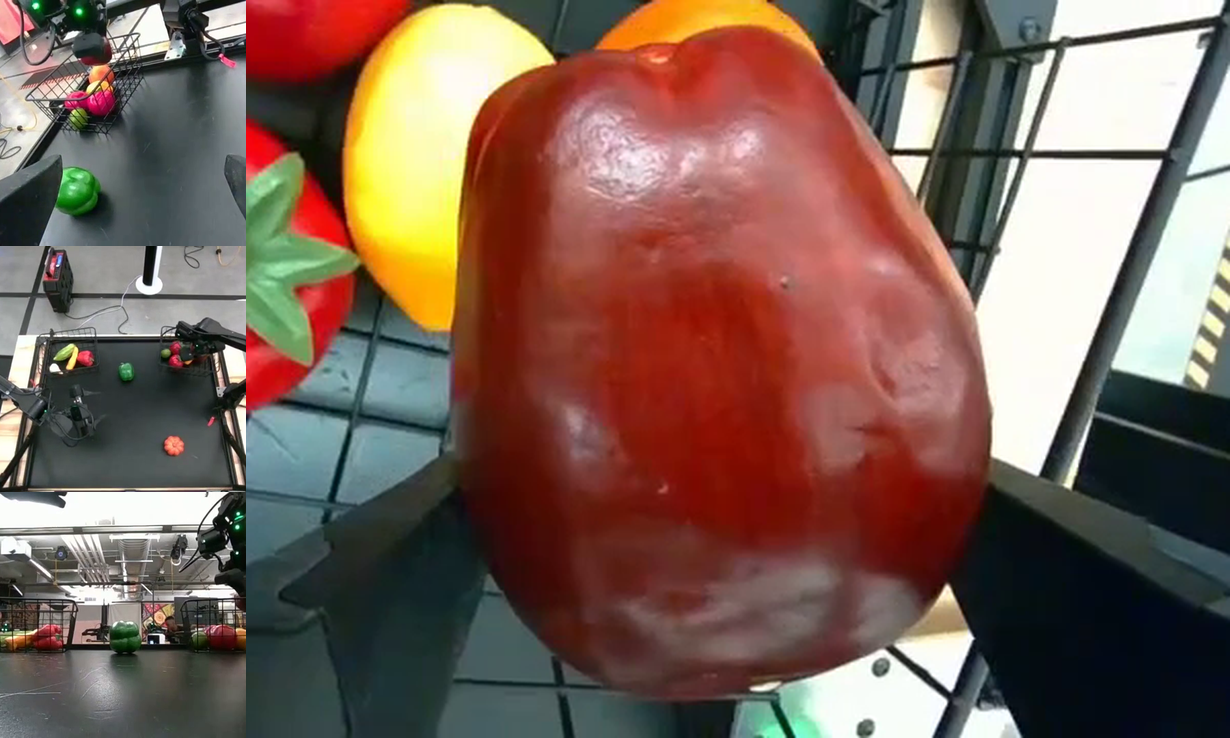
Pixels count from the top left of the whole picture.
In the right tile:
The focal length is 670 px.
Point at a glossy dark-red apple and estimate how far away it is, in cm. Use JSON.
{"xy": [718, 351], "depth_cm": 7.2}
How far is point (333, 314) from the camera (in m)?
0.169
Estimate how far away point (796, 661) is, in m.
0.086
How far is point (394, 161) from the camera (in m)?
0.157
